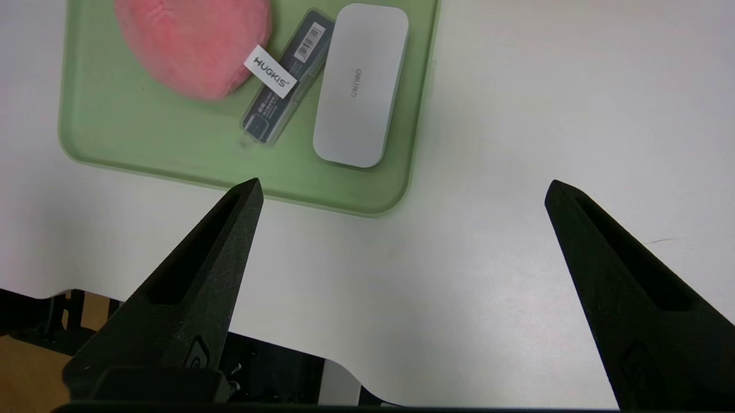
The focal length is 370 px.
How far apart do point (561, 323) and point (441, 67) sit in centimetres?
23.7

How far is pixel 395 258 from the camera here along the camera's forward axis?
333 millimetres

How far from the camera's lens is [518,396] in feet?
1.034

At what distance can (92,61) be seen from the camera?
39.3 cm

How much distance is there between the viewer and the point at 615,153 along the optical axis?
292 mm

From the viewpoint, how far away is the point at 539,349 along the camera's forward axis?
31.0 centimetres

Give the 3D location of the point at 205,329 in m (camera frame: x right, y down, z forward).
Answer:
(-0.035, 0.026, 0.079)

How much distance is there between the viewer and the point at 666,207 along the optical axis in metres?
0.285

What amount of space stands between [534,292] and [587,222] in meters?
0.237

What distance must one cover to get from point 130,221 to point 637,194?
18.78 inches

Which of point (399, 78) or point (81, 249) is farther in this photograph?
point (81, 249)

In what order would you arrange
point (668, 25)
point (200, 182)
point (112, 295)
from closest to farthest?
point (668, 25), point (200, 182), point (112, 295)

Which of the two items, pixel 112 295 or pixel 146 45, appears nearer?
pixel 146 45

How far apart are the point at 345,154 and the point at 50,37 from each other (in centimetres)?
37.2

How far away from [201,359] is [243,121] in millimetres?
299

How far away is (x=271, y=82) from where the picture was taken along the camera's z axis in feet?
1.037

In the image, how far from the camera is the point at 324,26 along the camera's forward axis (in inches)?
12.65

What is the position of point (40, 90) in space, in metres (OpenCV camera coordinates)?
(-0.368, -0.132, 0.411)

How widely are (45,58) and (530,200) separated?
52.7 cm

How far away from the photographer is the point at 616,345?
0.268 ft

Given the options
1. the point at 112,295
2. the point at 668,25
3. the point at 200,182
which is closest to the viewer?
the point at 668,25

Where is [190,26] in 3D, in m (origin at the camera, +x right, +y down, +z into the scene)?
(-0.136, -0.138, 0.279)

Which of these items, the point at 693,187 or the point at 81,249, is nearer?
the point at 693,187
